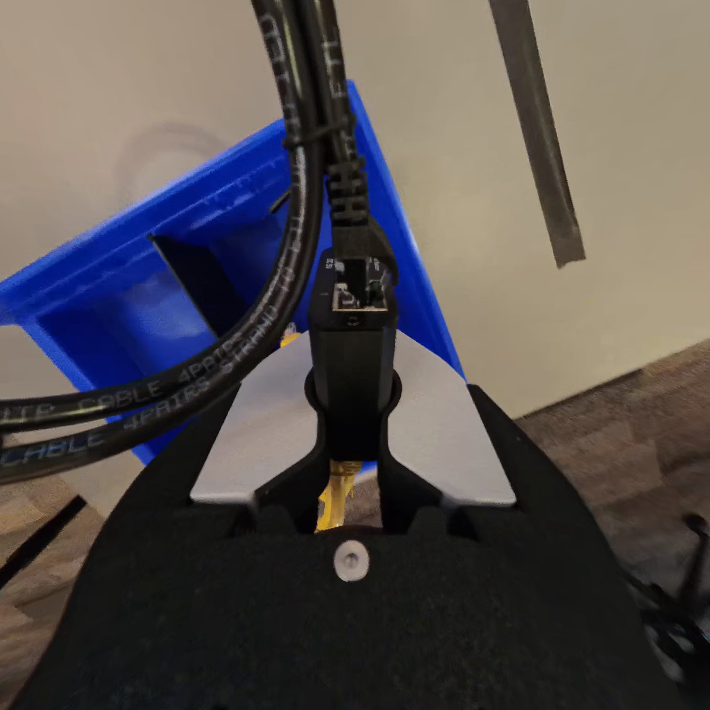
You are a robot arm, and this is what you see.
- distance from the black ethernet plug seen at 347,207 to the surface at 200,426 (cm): 6.4
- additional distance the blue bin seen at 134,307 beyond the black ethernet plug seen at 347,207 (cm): 21.9
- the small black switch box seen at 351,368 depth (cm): 7.1
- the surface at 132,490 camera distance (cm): 6.3
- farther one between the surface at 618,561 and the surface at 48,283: surface at 618,561
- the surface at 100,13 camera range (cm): 20.5
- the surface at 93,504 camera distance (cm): 36.3
